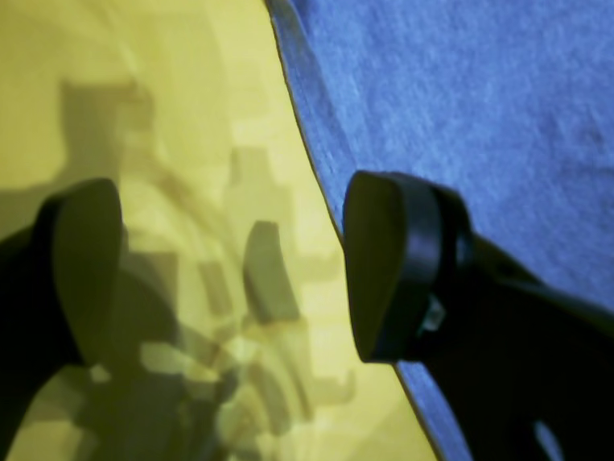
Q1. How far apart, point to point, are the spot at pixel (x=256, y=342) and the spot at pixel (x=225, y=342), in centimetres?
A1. approx. 1.4 centimetres

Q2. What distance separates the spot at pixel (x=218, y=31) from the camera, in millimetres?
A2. approx. 197 millimetres

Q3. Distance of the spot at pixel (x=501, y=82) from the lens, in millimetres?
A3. approx. 211 millimetres

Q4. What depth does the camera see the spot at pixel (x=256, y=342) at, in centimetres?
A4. approx. 20.1 centimetres

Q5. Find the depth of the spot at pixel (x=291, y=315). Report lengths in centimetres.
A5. approx. 20.4 centimetres

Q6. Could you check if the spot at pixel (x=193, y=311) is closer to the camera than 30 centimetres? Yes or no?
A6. yes

